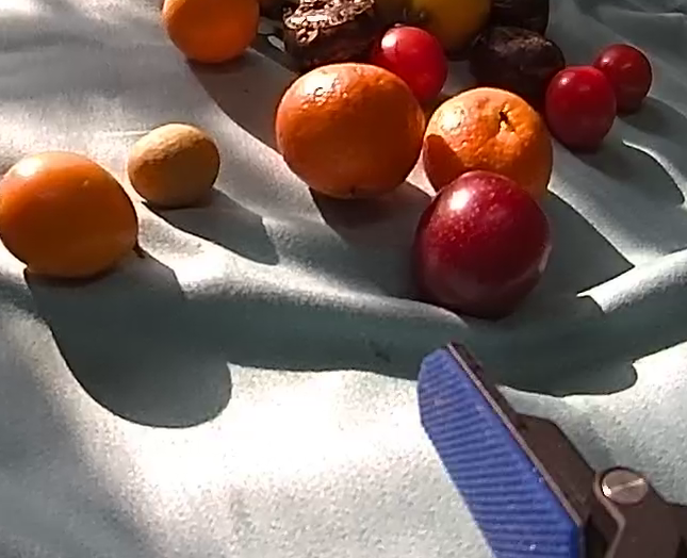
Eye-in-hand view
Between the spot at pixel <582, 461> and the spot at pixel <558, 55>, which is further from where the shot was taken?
the spot at pixel <558, 55>
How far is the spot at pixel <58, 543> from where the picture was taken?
4.6 in
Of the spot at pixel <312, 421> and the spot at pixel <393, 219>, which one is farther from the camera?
the spot at pixel <393, 219>
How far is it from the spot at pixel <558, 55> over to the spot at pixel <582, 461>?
8.4 in
